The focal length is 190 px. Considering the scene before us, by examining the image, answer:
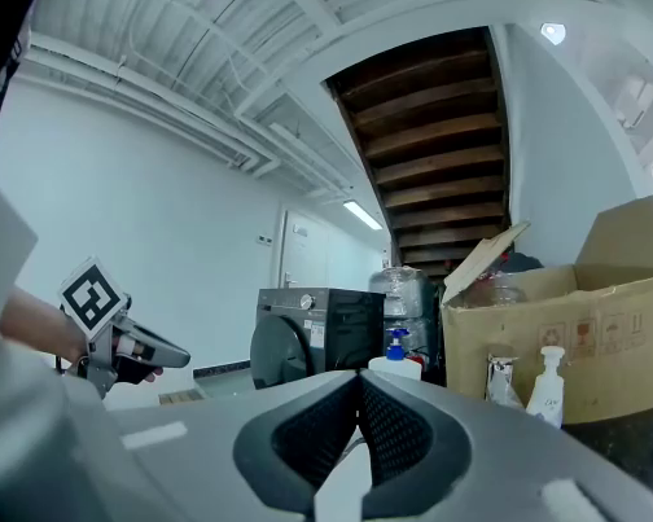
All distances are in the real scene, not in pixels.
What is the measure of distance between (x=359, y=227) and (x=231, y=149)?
2.842 meters

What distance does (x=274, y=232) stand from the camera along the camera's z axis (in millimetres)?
2503

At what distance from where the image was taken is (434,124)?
1.251 metres

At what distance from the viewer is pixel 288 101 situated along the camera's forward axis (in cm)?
159.0

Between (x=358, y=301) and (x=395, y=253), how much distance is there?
1.416 m

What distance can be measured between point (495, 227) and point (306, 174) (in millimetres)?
2242

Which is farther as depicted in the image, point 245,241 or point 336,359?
point 245,241

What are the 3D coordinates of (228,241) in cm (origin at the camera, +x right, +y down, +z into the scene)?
(-103.9, -21.4, 203.5)

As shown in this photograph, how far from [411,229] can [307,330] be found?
174.4 centimetres

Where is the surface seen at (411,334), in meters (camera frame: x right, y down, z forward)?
(0.625, 0.552, 1.303)

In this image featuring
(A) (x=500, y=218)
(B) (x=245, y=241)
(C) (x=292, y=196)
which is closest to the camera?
(A) (x=500, y=218)

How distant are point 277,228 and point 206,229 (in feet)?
2.950

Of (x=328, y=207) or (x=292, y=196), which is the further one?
(x=328, y=207)

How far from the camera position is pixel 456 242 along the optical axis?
6.010ft

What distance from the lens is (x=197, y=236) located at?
178.9 centimetres

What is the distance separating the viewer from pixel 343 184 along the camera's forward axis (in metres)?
2.559

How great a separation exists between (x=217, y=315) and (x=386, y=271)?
1687 mm

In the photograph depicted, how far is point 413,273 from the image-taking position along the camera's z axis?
4.687 ft

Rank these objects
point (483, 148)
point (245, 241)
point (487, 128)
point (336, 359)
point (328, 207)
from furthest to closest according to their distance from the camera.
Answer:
point (328, 207) > point (245, 241) > point (483, 148) > point (487, 128) > point (336, 359)

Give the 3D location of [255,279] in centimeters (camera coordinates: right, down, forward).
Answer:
(-81.8, 20.0, 224.5)

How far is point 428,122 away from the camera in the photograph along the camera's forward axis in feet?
4.213

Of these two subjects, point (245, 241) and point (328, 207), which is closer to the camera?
point (245, 241)

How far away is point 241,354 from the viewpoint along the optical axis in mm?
1956
